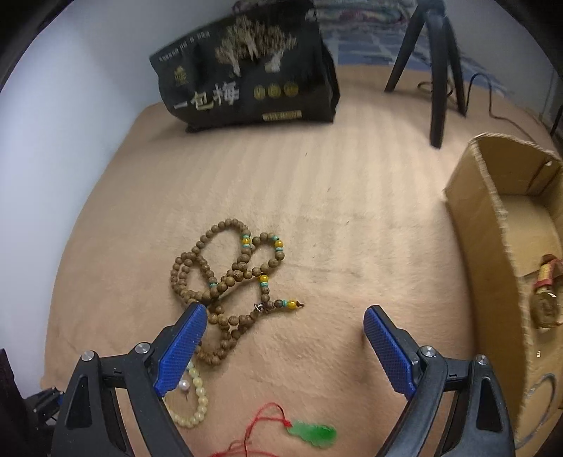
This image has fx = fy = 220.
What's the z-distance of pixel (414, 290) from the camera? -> Pixel (414, 290) sits about 12.1 centimetres away.
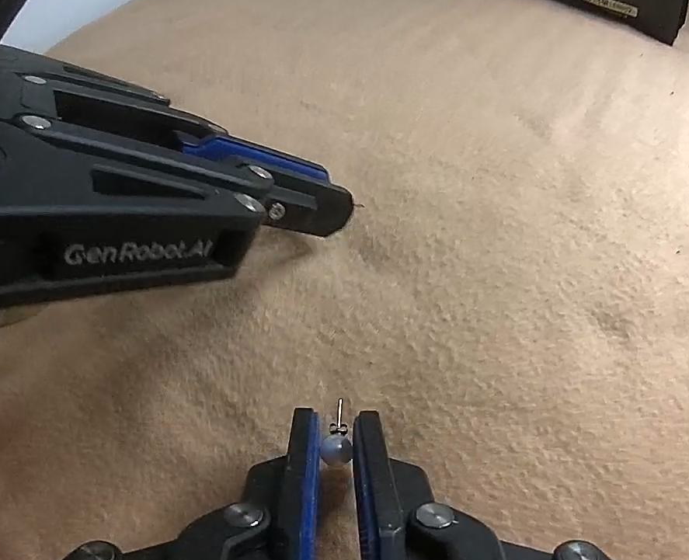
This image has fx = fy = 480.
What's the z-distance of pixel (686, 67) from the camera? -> Pixel (686, 67) sits about 24.7 centimetres away.
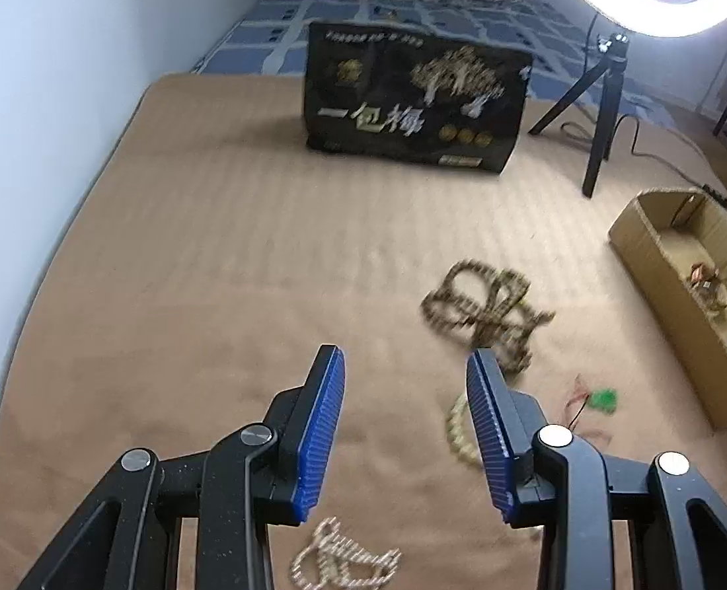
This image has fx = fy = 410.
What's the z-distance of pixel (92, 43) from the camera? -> Pixel (92, 43) sits about 32.5 centimetres away.
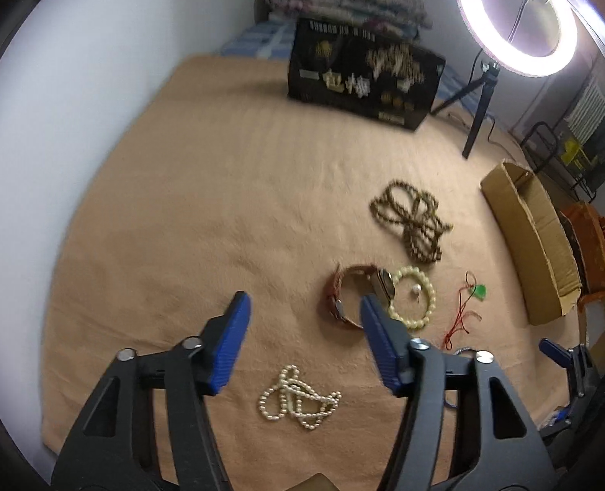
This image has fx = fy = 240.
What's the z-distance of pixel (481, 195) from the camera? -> Pixel (481, 195) sits about 30.3 centimetres away.
